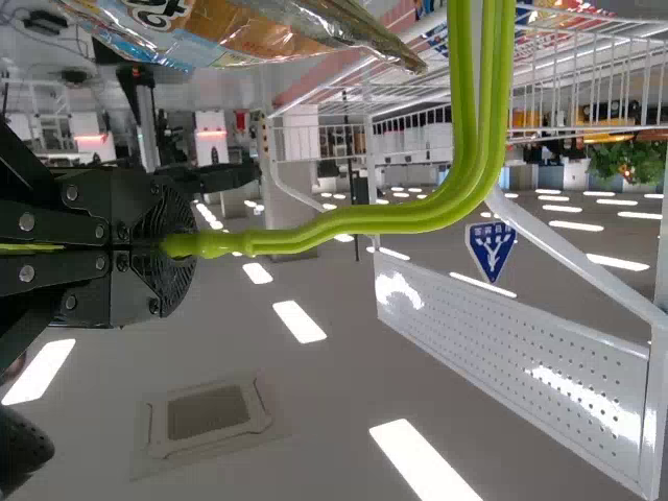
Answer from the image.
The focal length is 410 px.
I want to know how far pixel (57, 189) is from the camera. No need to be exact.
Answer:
About 13 centimetres from the camera.
